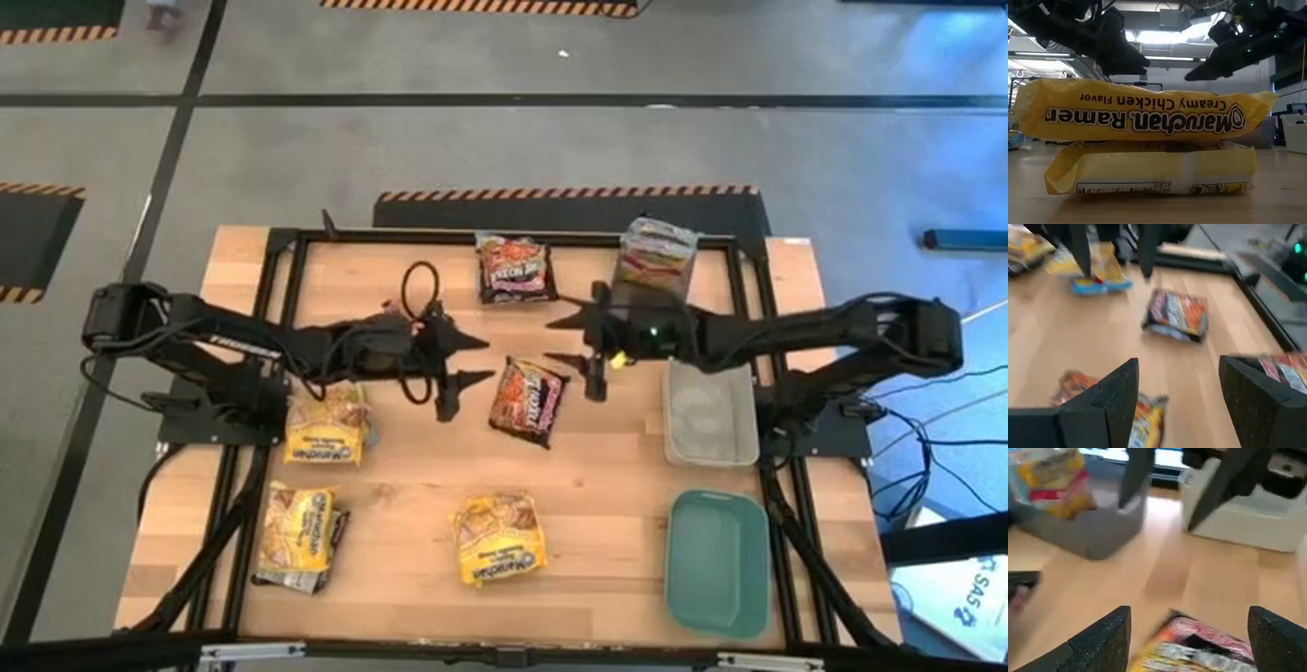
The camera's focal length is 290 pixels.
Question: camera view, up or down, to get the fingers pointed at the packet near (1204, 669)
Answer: Down

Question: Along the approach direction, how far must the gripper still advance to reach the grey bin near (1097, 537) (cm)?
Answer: Around 27.9 cm

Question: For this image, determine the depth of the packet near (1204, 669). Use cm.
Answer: Around 24.3 cm

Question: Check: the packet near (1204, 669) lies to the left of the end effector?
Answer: No

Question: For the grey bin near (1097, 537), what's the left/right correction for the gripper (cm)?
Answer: 9.7 cm left

